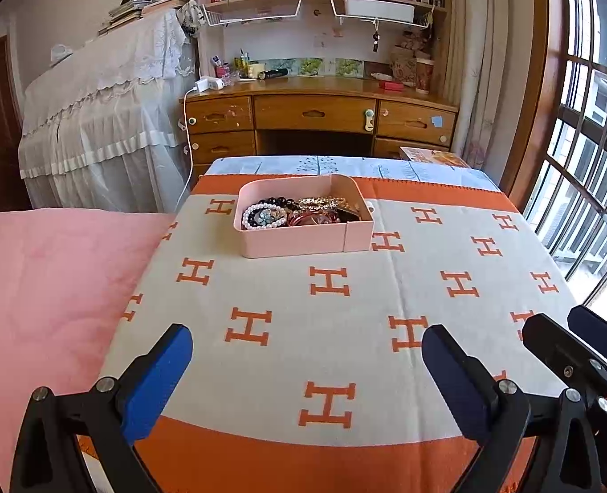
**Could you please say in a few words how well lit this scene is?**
Bright, with daylight from the right

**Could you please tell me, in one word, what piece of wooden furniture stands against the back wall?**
Desk

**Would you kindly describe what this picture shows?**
A pair of grippers reaches over a table with a cream and orange patterned cover, on which a pink container of jewelry sits, with a wooden piece of furniture behind it and a barred window on the right.

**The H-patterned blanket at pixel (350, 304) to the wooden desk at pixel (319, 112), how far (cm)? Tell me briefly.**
About 91.4 cm apart.

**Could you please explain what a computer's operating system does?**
It manages the computer's hardware and lets other programs run.

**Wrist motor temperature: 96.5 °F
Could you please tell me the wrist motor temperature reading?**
96.5 °F

